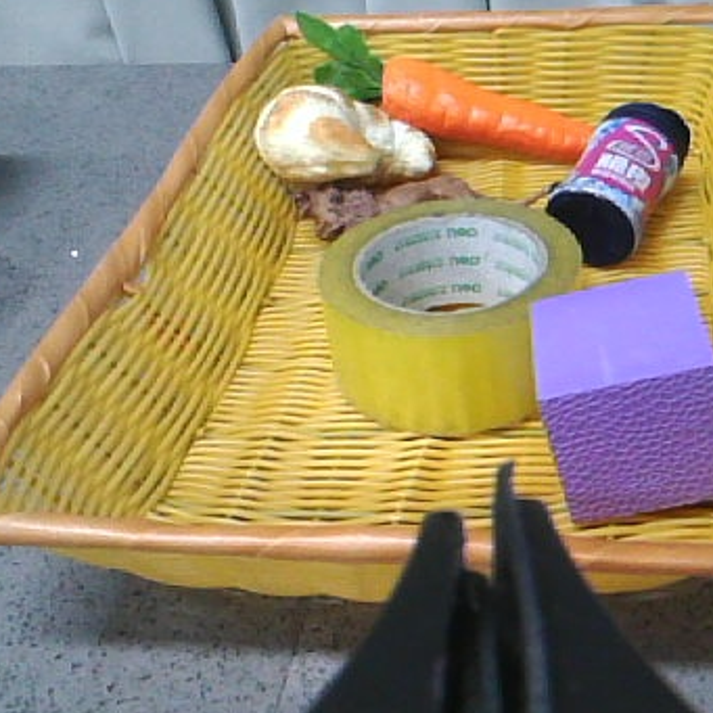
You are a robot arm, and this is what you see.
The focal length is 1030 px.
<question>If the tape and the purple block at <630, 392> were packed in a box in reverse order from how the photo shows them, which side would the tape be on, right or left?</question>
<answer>Right</answer>
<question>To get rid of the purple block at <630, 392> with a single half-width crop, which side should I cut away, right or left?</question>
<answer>Right</answer>
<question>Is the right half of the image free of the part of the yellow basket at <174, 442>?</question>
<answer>Yes</answer>
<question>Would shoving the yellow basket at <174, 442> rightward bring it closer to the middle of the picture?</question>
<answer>Yes</answer>
